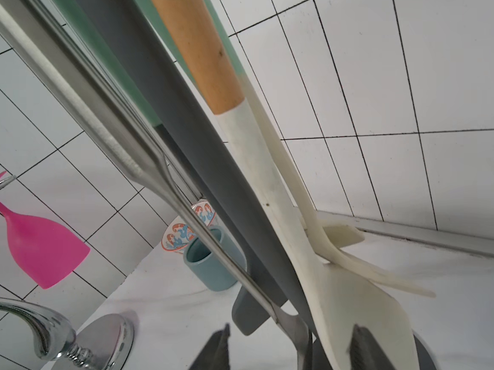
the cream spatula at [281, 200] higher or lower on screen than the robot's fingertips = higher
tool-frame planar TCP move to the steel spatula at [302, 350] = right: 0 inches, down: 5 inches
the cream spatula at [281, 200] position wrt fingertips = left: 0 inches, up: 1 inch, forward: 2 inches
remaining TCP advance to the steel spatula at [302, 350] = 4 inches
